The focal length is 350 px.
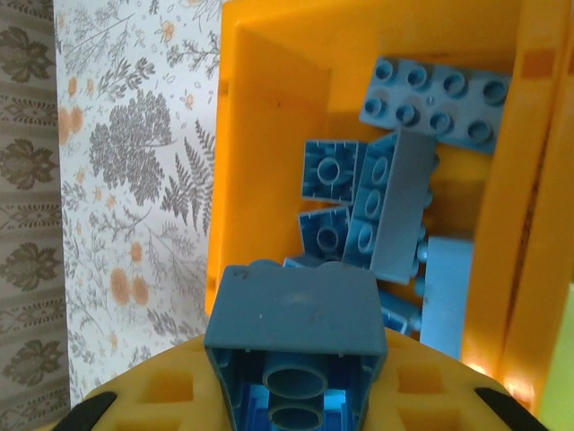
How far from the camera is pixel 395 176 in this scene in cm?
14.7

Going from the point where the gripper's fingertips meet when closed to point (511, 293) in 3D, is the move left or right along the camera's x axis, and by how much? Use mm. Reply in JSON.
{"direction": "right", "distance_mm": 59}

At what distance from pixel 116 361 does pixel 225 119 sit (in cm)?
36.0

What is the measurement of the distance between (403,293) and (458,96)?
0.297ft

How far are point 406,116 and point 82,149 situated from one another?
1.258ft

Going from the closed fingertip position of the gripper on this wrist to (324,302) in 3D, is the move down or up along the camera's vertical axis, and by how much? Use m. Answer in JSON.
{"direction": "up", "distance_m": 0.019}

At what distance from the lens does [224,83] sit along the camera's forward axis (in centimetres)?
14.9

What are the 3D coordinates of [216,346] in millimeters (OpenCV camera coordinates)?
(-13, 23, 61)

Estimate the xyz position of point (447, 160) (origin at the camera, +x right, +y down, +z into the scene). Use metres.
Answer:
(0.076, -0.026, 0.168)

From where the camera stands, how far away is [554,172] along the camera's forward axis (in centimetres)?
8.5

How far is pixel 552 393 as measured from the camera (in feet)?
0.392

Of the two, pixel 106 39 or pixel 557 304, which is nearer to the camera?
pixel 557 304

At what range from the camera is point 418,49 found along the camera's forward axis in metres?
0.150

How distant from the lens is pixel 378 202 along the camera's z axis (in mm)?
153

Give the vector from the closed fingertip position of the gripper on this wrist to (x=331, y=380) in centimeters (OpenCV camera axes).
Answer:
(0.7, -0.2, -2.1)

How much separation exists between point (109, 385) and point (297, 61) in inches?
6.12

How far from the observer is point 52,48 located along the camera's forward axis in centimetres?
48.3

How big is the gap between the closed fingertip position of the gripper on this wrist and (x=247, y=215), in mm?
83

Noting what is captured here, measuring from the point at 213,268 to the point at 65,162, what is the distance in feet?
1.247

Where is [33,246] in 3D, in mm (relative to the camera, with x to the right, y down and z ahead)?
(-360, 44, 486)

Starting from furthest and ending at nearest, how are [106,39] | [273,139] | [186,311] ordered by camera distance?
[106,39] > [186,311] > [273,139]

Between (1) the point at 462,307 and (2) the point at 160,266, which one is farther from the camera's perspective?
(2) the point at 160,266

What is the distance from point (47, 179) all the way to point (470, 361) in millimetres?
566

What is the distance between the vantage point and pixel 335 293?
0.229 feet

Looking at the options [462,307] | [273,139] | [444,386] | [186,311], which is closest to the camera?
[444,386]

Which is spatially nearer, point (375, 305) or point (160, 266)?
point (375, 305)

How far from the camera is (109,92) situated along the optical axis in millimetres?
359
